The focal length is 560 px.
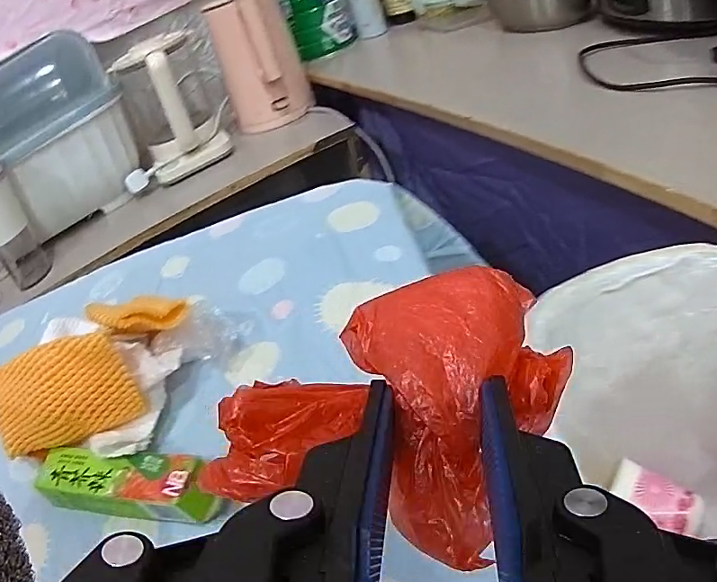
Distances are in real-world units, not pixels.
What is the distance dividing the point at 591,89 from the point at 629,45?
0.545 feet

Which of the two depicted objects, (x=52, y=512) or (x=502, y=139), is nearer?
(x=52, y=512)

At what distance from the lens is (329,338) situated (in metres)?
0.413

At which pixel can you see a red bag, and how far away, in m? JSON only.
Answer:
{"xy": [450, 349], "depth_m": 0.124}

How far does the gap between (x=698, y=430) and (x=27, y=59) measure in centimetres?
104.3

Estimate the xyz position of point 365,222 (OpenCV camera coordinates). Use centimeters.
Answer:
(0.6, -6.5, 53.0)

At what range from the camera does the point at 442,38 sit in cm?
87.7

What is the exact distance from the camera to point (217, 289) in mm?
504

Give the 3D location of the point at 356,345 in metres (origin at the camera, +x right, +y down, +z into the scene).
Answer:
(-0.001, 0.013, 0.134)

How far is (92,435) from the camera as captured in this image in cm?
36.5

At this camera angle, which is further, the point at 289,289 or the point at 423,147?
the point at 423,147

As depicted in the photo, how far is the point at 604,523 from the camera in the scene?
0.231 feet

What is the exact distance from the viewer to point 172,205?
0.803 m

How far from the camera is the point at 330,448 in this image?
0.328 feet

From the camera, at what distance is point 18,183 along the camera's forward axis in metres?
0.748

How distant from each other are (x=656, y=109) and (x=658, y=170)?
127 millimetres

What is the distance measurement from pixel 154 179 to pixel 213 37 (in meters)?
0.264

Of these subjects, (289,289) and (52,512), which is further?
(289,289)
